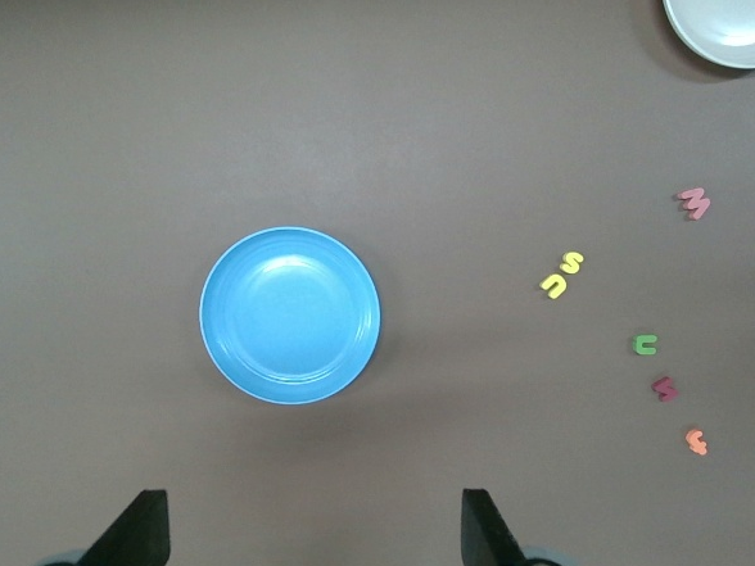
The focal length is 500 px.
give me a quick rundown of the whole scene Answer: A round blue plate sits left of centre on a plain grey-brown surface, with six small colourful letter-shaped pieces scattered on the right. Part of a white dish shows in the top right corner. Two dark gripper fingers poke in at the bottom edge.
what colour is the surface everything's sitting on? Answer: The surface is a plain grey-brown.
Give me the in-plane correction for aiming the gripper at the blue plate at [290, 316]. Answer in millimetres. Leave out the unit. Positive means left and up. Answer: (55, 23)
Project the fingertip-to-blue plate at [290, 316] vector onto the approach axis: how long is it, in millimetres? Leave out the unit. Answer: 402
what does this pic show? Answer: It's a top-down view of a blue plate, some small coloured letter-like pieces and part of a white dish on a plain surface, with dark gripper fingers at the bottom.
